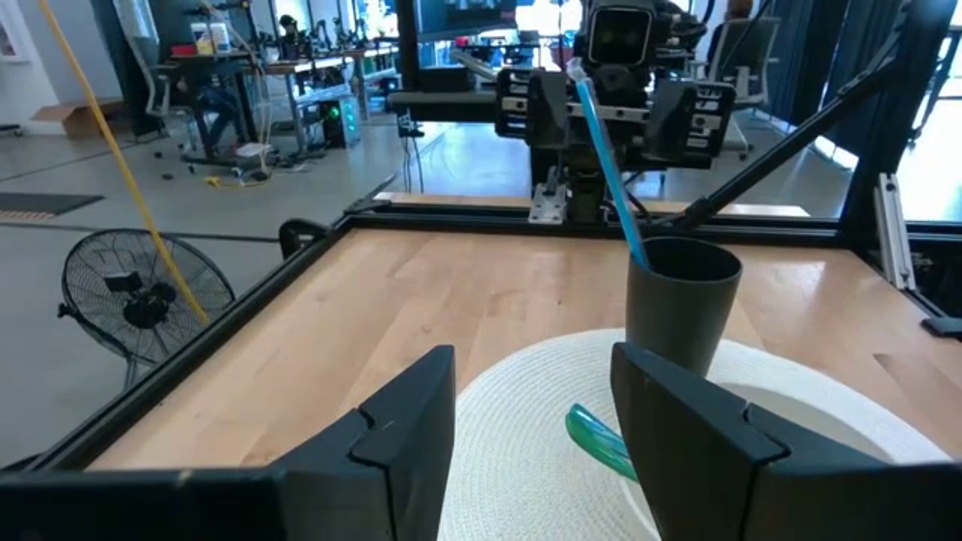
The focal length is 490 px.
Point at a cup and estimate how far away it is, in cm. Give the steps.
Position in the image: (684, 308)
Edges: (628, 284), (726, 317)
Size in the image = √((726 - 628)² + (317 - 284)²) = 103 px
Actual size ≈ 6.8 cm
Distance = focal length × actual size / size in the image = 490 × 6.8 / 103 = 32.3 cm
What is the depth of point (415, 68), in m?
1.113
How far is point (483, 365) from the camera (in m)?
0.454
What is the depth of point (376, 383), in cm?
43.5
